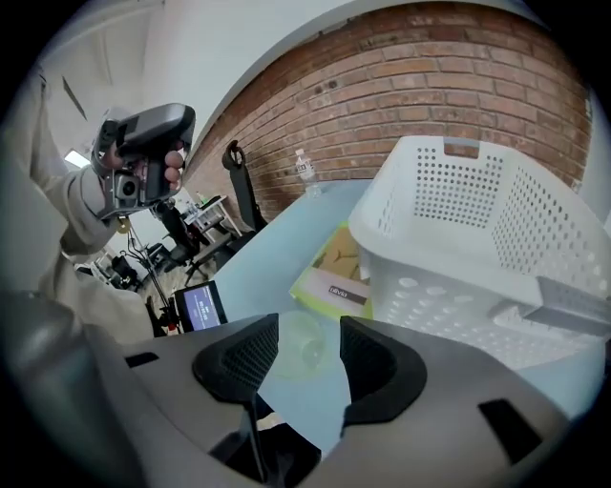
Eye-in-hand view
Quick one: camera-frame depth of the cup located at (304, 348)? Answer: 0.198 meters
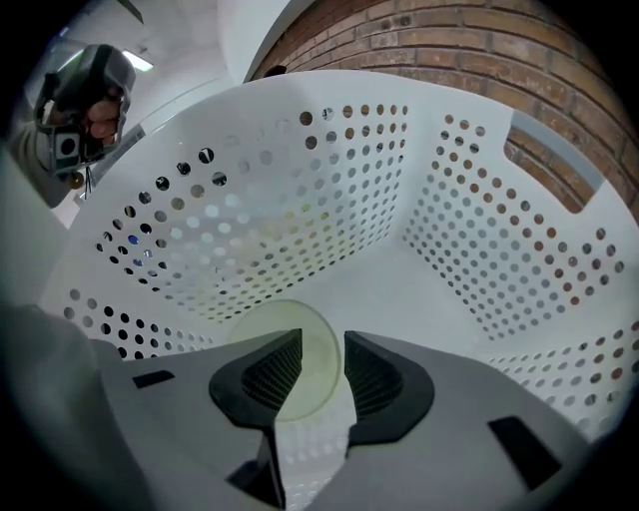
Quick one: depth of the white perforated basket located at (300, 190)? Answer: 0.108 meters
